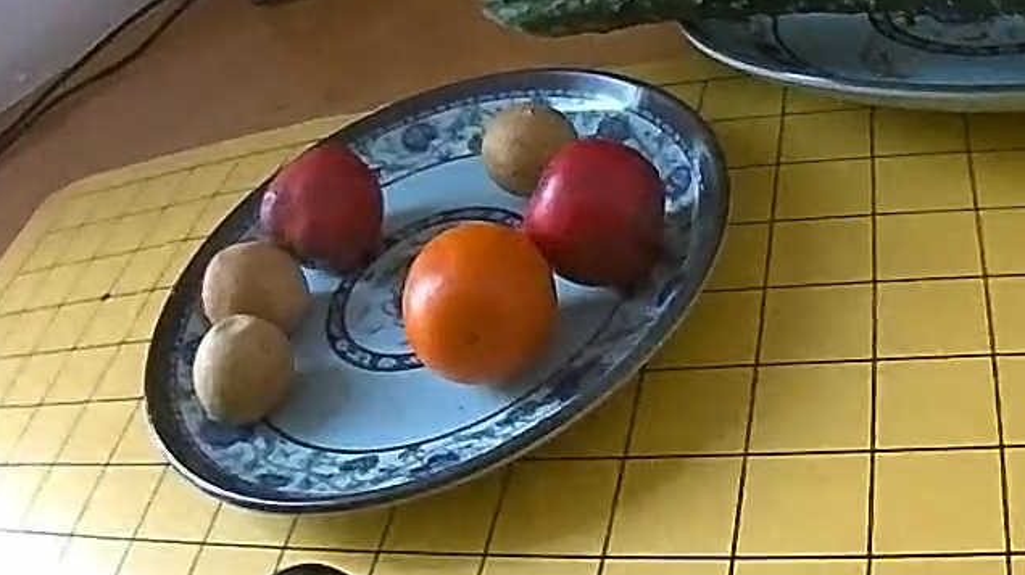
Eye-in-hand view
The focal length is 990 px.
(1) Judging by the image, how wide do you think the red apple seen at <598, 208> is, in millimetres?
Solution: Somewhere near 28 mm.
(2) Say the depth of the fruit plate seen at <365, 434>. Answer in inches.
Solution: About 8.1 in from the camera.
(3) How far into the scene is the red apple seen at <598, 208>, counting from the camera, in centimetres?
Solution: 19.6 cm.
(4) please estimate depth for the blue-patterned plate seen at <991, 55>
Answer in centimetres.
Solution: 23.5 cm, roughly.
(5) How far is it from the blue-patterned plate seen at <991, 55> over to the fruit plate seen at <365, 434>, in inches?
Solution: Somewhere around 7.2 in.
